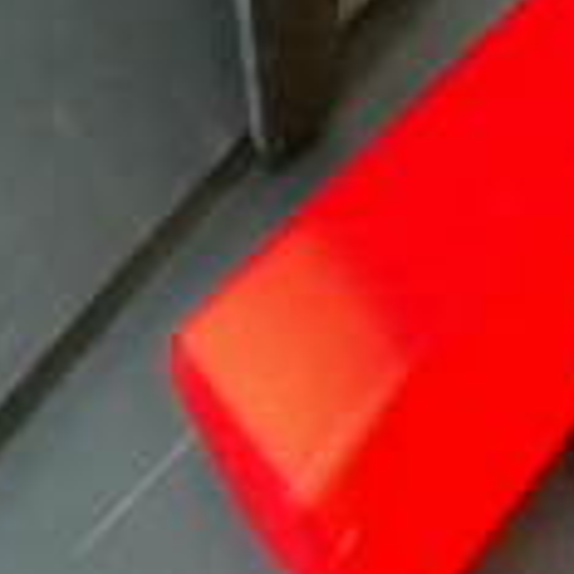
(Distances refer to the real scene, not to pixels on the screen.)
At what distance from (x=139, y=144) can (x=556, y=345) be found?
9.1 centimetres

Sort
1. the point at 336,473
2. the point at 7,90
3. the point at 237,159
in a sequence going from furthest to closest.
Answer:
the point at 237,159
the point at 7,90
the point at 336,473

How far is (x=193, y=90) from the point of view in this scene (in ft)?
0.549

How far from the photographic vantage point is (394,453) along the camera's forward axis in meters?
0.094

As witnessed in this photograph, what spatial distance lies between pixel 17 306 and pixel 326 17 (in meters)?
0.077

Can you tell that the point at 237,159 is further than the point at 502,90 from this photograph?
Yes

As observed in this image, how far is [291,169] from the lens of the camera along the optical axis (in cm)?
17.7

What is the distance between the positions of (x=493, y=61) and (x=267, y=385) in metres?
0.053

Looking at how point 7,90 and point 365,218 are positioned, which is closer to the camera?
point 365,218

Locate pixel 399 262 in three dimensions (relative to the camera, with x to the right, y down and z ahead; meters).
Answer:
(0.015, -0.002, 0.103)

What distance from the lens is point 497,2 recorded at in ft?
0.633

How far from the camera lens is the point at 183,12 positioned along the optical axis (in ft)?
0.549

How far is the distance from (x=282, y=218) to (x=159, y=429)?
1.73 inches

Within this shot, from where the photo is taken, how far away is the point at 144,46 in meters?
0.164

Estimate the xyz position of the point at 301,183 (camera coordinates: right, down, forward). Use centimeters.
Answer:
(0.4, -1.7, 17.4)

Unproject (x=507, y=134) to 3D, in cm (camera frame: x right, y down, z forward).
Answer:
(3.2, -1.6, 11.0)

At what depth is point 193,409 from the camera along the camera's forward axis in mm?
112

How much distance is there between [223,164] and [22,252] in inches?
1.74

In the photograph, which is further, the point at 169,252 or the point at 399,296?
the point at 169,252

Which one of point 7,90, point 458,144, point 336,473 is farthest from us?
point 7,90

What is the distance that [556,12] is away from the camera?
121 mm

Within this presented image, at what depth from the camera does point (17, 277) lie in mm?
151
